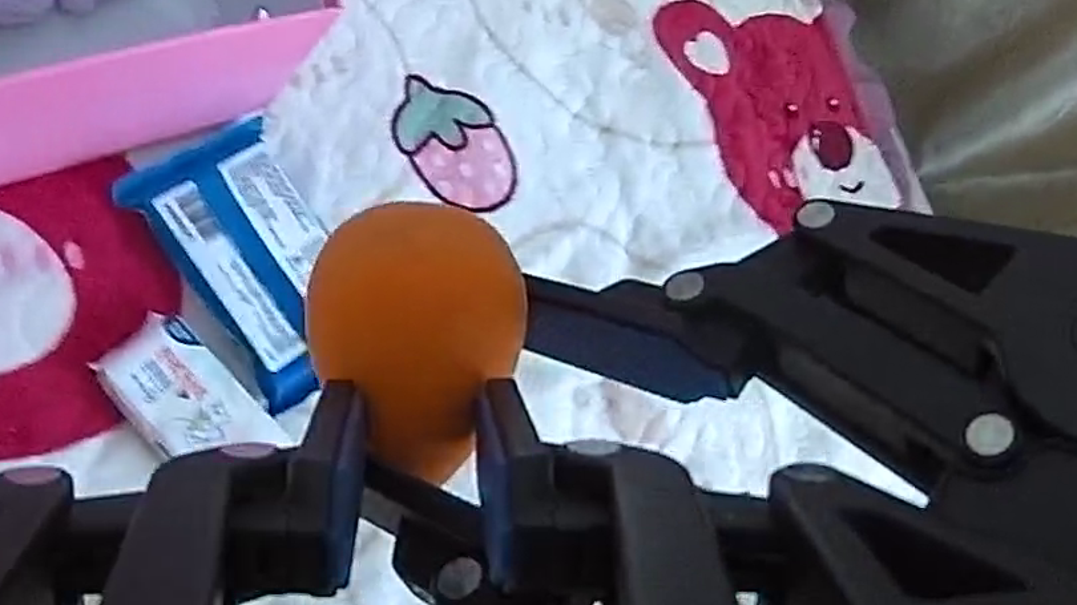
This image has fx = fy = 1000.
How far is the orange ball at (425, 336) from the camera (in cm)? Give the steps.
Physical size: about 3.6 cm
Edges: (311, 276), (504, 377)
Size in pixels = sqrt((504 - 311)^2 + (377 - 276)^2) = 218 px
Depth = focal length * physical size / size in pixels = 1000 * 3.6 / 218 = 16.5 cm
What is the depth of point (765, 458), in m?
0.52
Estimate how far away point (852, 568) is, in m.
0.07
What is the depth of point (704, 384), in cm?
16.3
